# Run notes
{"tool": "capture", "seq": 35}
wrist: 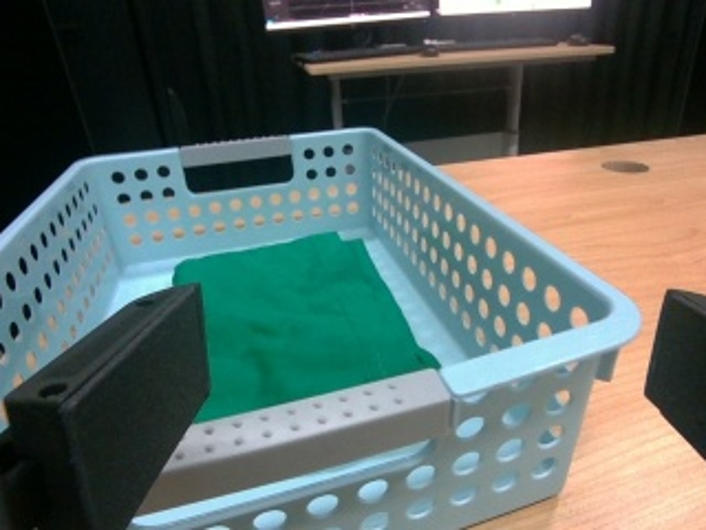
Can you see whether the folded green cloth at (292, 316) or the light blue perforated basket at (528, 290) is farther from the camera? the folded green cloth
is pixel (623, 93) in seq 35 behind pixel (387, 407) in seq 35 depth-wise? yes
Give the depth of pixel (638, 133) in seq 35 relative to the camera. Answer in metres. 2.06 m
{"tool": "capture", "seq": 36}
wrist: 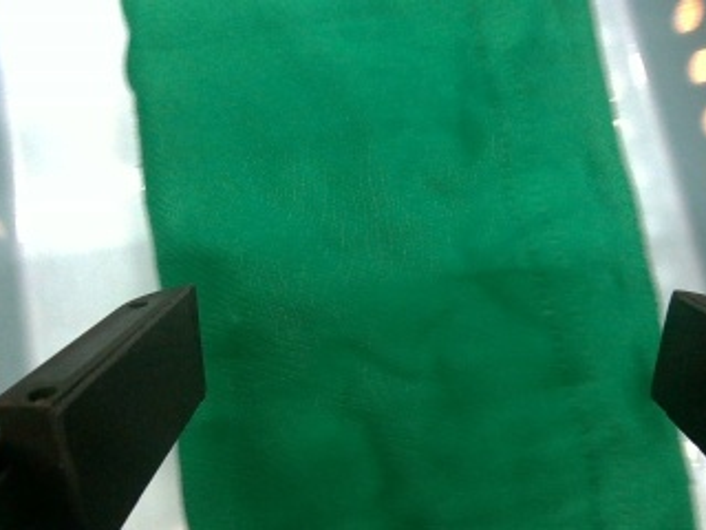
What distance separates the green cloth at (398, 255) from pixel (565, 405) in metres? 0.05 m
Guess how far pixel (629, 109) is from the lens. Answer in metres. 0.14 m
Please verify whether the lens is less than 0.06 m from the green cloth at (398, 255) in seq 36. no
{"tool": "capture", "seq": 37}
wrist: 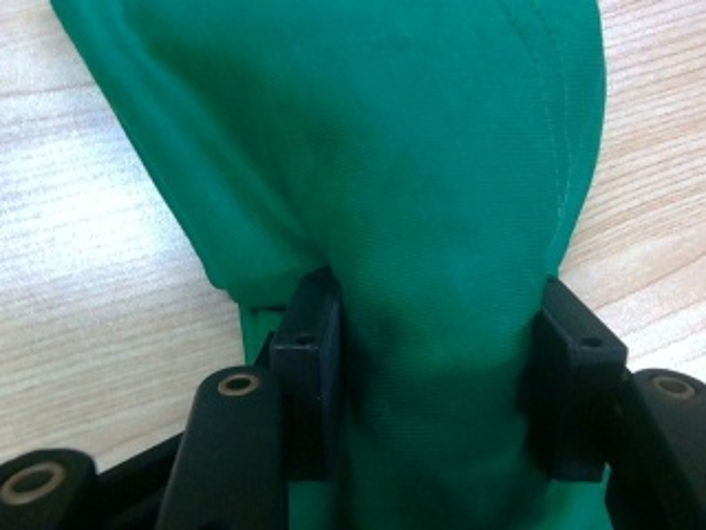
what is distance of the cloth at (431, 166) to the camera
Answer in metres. 0.08 m
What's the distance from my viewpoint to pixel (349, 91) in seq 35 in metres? 1.97 m
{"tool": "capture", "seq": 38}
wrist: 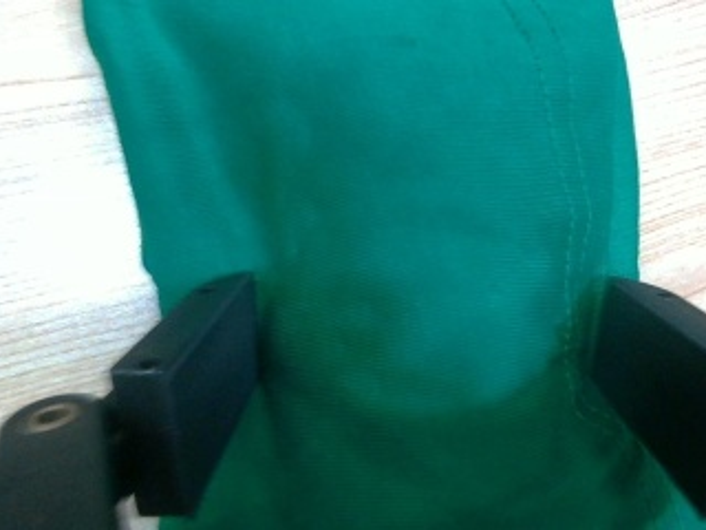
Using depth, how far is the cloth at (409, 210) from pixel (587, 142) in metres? 0.04 m
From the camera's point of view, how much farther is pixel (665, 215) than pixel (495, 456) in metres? 0.03 m
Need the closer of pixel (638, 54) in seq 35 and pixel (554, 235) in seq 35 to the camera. pixel (554, 235) in seq 35
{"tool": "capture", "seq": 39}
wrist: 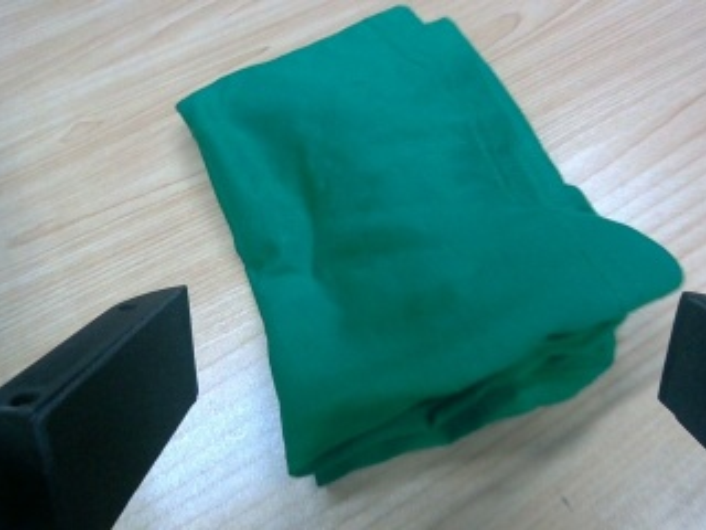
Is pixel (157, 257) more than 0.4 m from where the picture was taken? no
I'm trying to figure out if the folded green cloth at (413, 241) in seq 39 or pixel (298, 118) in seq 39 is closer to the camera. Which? the folded green cloth at (413, 241) in seq 39
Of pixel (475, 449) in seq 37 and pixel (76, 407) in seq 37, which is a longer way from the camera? pixel (76, 407) in seq 37
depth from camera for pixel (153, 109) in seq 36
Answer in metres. 0.12 m
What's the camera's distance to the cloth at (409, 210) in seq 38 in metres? 0.09 m
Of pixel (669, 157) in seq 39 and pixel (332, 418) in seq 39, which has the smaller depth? pixel (332, 418) in seq 39
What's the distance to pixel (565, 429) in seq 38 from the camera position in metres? 0.09 m
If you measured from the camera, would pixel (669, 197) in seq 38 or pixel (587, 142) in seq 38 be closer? pixel (587, 142) in seq 38
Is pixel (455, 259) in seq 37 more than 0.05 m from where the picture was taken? yes
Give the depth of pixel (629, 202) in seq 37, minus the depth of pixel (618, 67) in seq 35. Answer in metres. -1.79 m
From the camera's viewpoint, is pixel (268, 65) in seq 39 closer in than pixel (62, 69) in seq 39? yes
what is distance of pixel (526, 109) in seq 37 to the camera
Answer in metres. 0.08 m
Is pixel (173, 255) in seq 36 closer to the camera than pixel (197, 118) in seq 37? no
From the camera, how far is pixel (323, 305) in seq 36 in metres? 0.11 m
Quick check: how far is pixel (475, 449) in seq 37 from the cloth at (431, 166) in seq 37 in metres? 0.05 m
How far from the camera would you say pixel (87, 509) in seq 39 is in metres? 0.06 m
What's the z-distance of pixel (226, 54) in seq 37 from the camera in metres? 0.08 m
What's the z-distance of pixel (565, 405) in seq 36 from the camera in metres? 0.11 m
